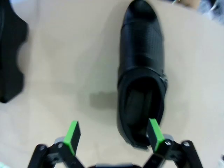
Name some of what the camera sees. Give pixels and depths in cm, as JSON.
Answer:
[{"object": "shoe", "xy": [141, 76], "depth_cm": 16.1}]

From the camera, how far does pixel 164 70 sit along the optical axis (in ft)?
0.829

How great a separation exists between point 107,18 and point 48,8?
151mm

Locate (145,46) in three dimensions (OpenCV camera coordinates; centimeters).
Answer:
(5.2, -6.3, 18.8)

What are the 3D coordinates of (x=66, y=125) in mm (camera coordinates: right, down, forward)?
(-107, 90, 273)

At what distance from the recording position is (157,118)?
0.597 feet

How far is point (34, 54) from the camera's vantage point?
253 millimetres

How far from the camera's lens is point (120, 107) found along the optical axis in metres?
0.178

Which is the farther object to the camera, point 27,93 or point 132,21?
point 27,93

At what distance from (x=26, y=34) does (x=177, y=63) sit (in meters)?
0.355

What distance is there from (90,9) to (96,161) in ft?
1.193

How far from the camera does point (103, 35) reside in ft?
0.807

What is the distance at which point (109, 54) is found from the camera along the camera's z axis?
0.251m

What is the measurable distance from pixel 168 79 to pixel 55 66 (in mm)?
244

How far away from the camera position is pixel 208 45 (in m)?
0.242

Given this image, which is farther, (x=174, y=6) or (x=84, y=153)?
(x=84, y=153)

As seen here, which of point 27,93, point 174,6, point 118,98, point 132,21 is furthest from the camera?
point 27,93

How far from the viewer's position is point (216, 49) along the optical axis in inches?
9.54
